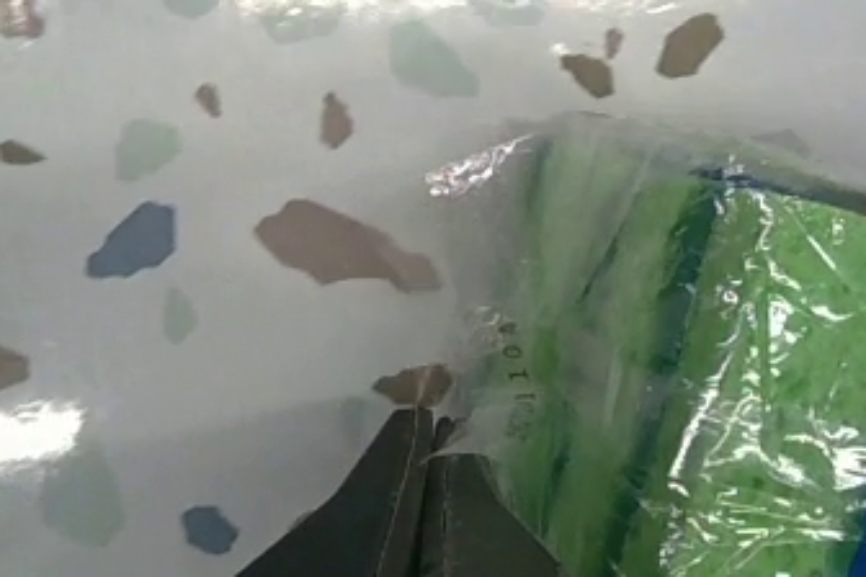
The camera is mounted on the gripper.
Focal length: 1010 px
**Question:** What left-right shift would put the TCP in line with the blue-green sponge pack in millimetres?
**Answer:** right 44 millimeters

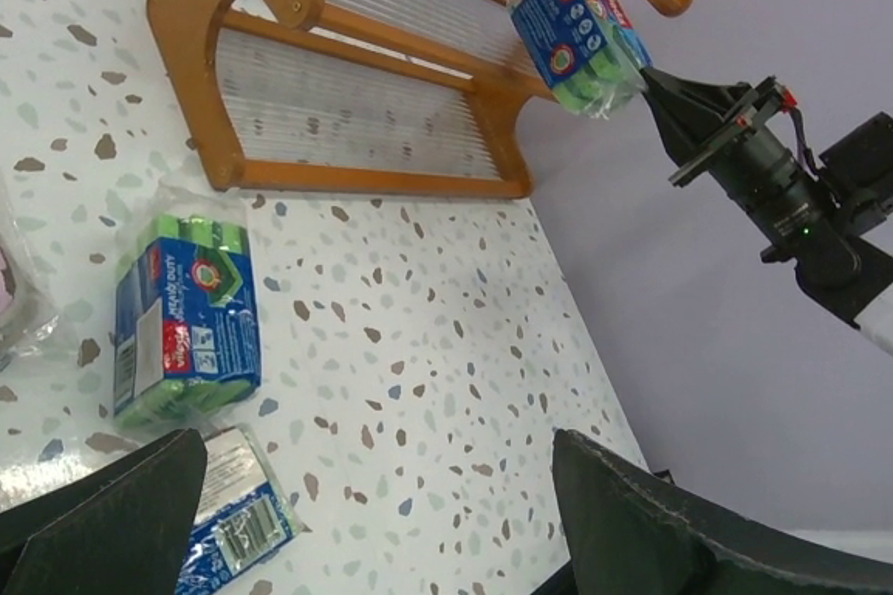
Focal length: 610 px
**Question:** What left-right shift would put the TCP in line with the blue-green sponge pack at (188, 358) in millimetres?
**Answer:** left 113 millimeters

